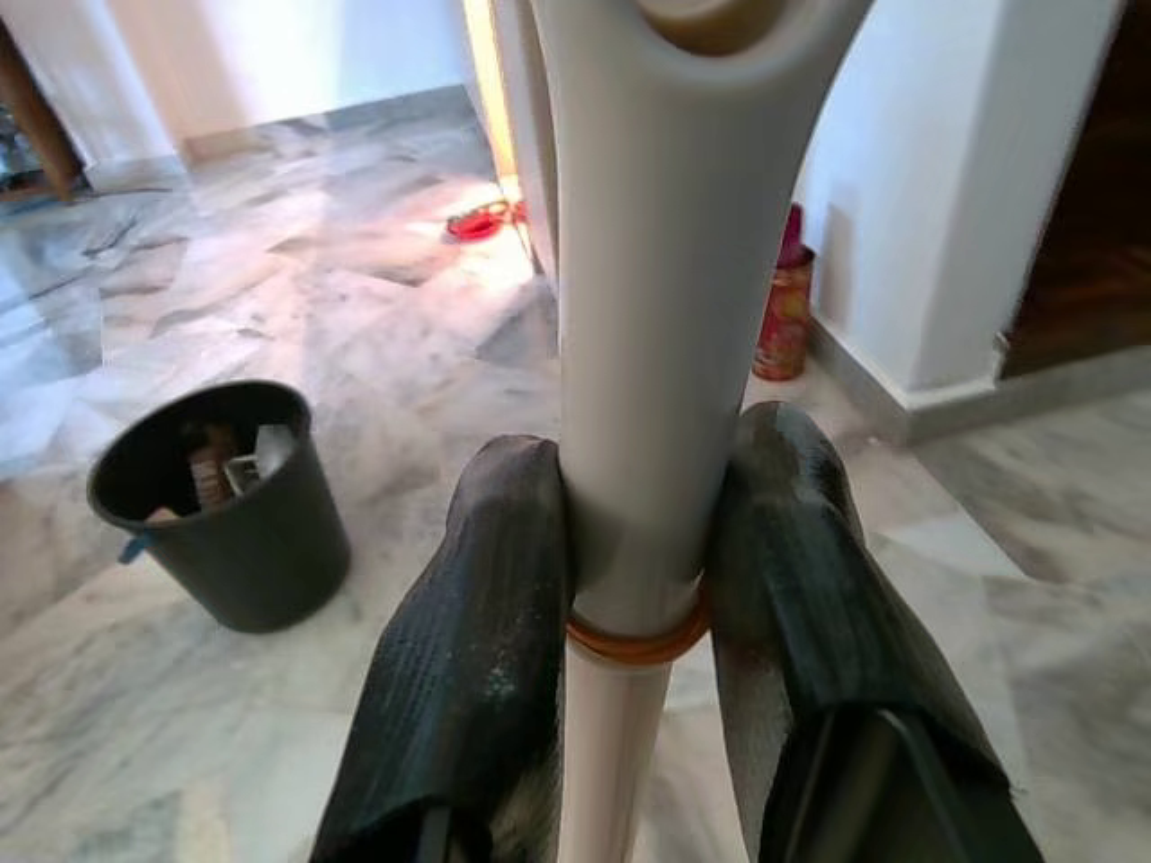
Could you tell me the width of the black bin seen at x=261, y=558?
Approximately 32.9cm.
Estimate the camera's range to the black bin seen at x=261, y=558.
Approximately 88.7cm.
